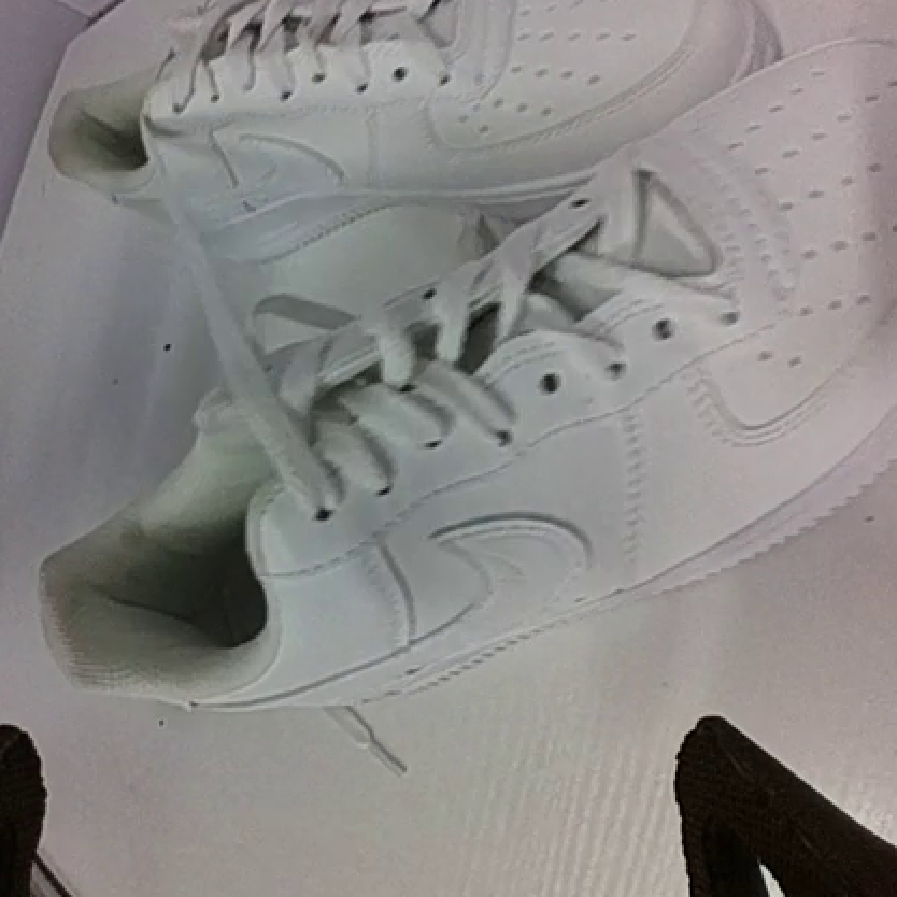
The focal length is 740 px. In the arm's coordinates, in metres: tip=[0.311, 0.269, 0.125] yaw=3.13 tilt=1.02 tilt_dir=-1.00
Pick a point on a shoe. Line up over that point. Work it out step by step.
Shoe: at (627, 401)
Spot straight below the gripper: (675, 689)
Offset right in the picture ≈ 0.016 m (measured parallel to the ground, though from here the point appears left of the landing spot)
Offset up in the picture ≈ 0.065 m
Picture right, in the arm's axes = (cos(yaw), sin(yaw)) = (cos(3.13), sin(3.13)) = (-1.000, 0.012)
Picture up, in the arm's axes = (-sin(yaw), cos(yaw)) = (-0.012, -1.000)
Move = offset right × picture right + offset up × picture up = 0.016 × (-1.000, 0.012) + 0.065 × (-0.012, -1.000) = (-0.017, -0.065) m
Goal = tip + move = (0.311, 0.269) + (-0.017, -0.065) = (0.294, 0.204) m
Length of the move = √((-0.017)² + (-0.065)²) = 0.067 m
Lined up already (within 0.02 m)? 0.067 ≥ 0.02, so no
